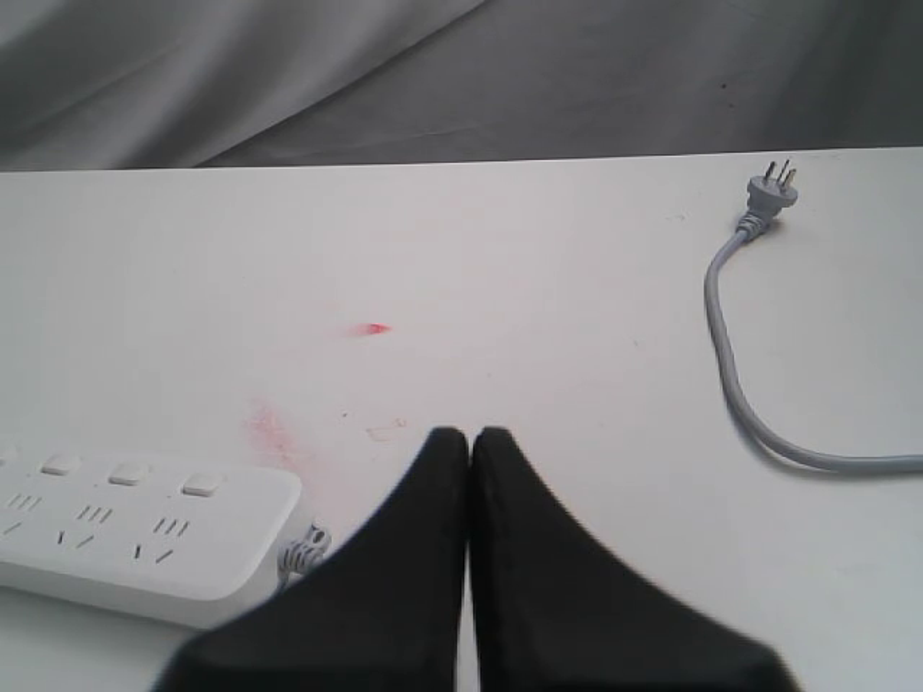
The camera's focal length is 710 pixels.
With respect to the gripper, is the power strip @ [142, 534] located on the left or on the right?
[a] right
[b] left
b

To line the tool tip up with the power strip @ [142, 534], do you move up or down in the image?
[a] up
[b] down
b

Find the depth of the power strip @ [142, 534].
[a] 31 centimeters
[b] 21 centimeters
a

